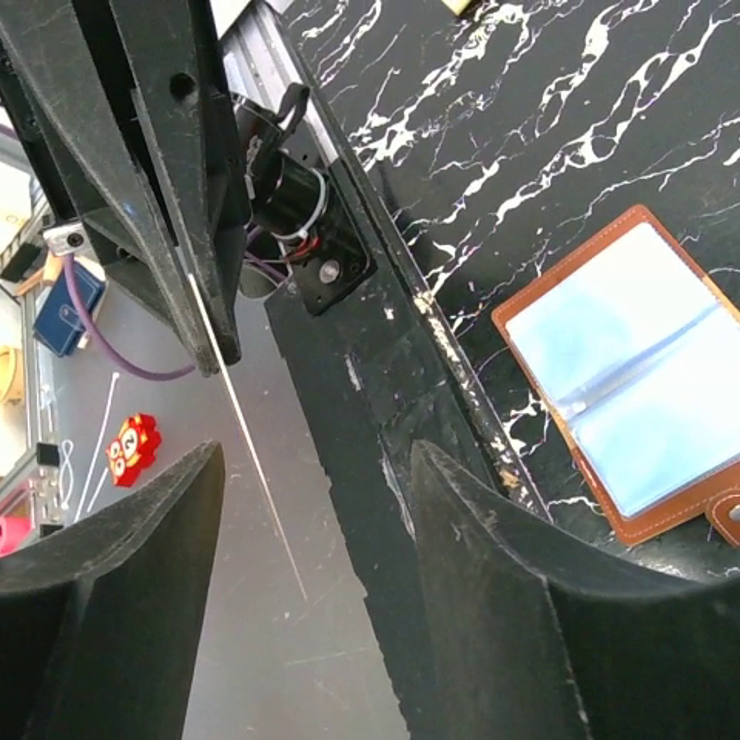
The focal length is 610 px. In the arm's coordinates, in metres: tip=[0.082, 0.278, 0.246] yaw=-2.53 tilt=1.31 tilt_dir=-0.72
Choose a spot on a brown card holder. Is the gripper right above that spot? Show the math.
Brown card holder: pixel (726, 497)
Spot straight below the gripper: (607, 528)
Error right in the image: about 0.057 m
Error up in the image: about 0.009 m
Image right, in the arm's axes = (cos(yaw), sin(yaw)) = (cos(-2.53), sin(-2.53)) = (-0.819, -0.574)
Image up, in the arm's axes = (-sin(yaw), cos(yaw)) = (0.574, -0.819)
Move = error right * image right + error up * image up = 0.057 * (-0.819, -0.574) + 0.009 * (0.574, -0.819) = (-0.042, -0.040) m
Target = tip + move = (0.082, 0.278) + (-0.042, -0.040) = (0.040, 0.238) m
Length of the move = sqrt((-0.042)^2 + (-0.040)^2) = 0.058 m
Lined up (within 0.02 m)? 0.058 >= 0.02, so no
